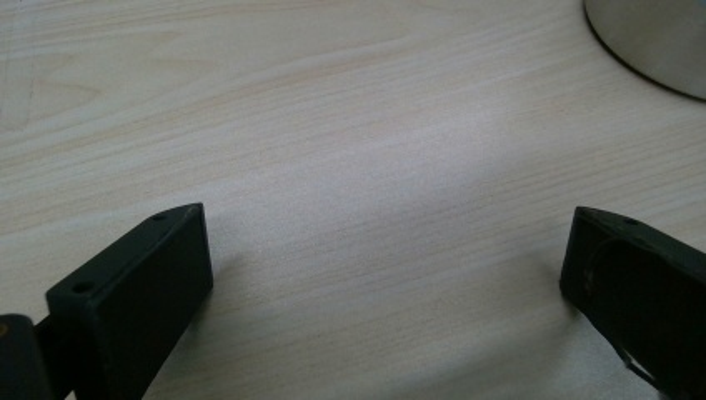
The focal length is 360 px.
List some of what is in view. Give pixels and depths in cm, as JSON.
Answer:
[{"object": "cup", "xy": [658, 42], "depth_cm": 15.8}]

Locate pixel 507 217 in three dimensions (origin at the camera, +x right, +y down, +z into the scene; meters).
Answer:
(0.061, 0.007, 0.142)

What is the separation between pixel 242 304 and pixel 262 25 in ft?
0.449

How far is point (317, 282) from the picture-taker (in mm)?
132

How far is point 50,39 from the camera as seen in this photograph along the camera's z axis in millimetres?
178

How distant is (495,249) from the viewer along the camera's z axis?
137mm

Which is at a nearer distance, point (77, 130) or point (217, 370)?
point (217, 370)

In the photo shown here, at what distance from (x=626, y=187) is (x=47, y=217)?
0.233 m

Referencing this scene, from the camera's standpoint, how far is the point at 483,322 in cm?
12.7

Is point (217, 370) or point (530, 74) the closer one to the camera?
point (217, 370)

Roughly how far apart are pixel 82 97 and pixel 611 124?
0.240m

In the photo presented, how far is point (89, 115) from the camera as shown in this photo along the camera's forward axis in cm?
16.0

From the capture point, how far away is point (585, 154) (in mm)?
154

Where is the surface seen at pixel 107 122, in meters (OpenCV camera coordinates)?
(-0.109, -0.034, 0.158)

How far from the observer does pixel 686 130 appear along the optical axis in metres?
0.159

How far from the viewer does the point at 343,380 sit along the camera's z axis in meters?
0.119

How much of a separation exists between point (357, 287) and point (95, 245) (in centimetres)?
10.0
